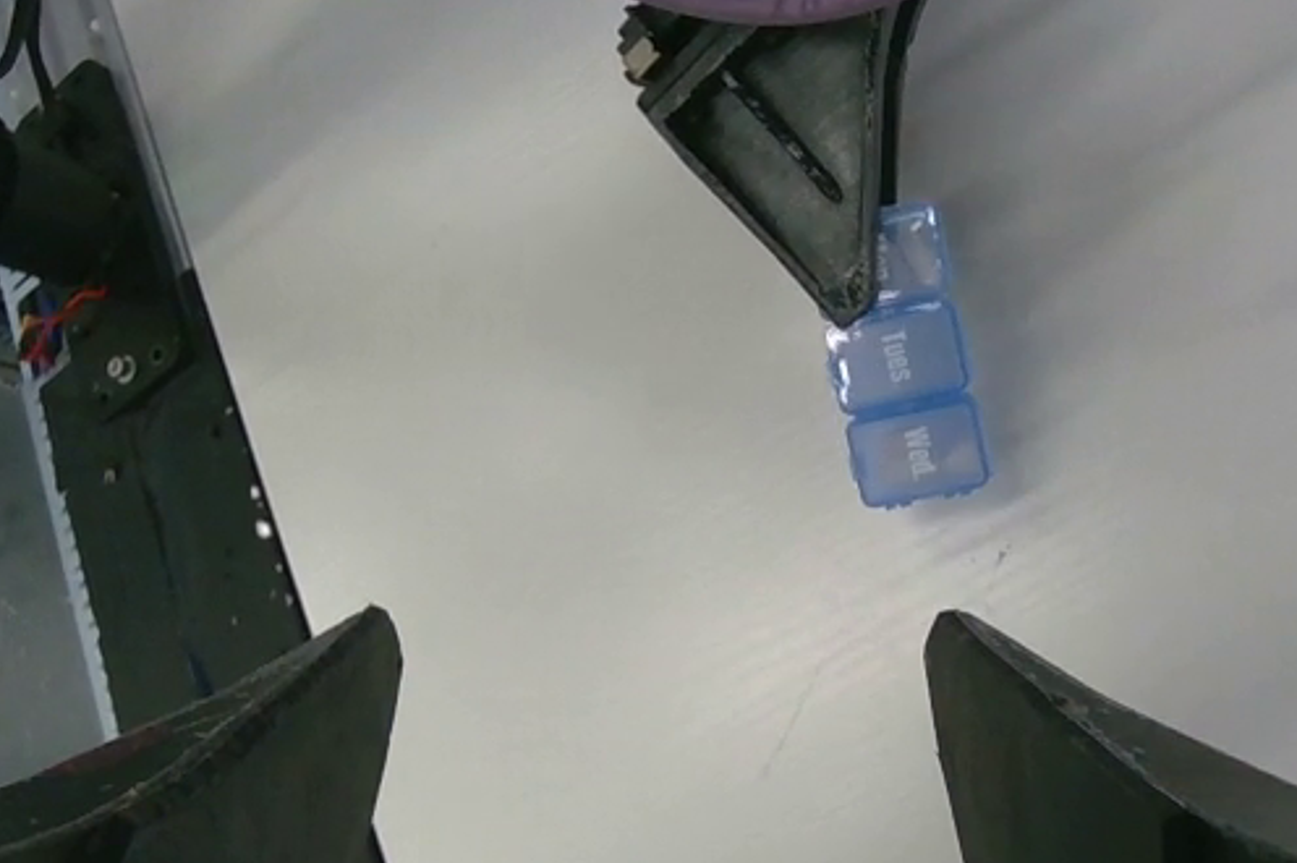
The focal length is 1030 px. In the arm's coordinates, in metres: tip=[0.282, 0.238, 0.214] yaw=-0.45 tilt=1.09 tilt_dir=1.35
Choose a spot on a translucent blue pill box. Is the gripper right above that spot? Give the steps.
Translucent blue pill box: at (903, 359)
Spot straight below the gripper: (917, 659)
Gap right in the image ~ 0.007 m
Gap up in the image ~ 0.085 m
Image right, in the arm's axes = (cos(yaw), sin(yaw)) = (cos(-0.45), sin(-0.45)) = (0.900, -0.435)
Image up, in the arm's axes = (-sin(yaw), cos(yaw)) = (0.435, 0.900)
Move = gap right * image right + gap up * image up = 0.007 * (0.900, -0.435) + 0.085 * (0.435, 0.900) = (0.043, 0.073) m
Goal = tip + move = (0.282, 0.238) + (0.043, 0.073) = (0.325, 0.311) m
Length of the move = sqrt(0.043**2 + 0.073**2) = 0.085 m
Lined up (within 0.02 m)? 0.085 >= 0.02, so no
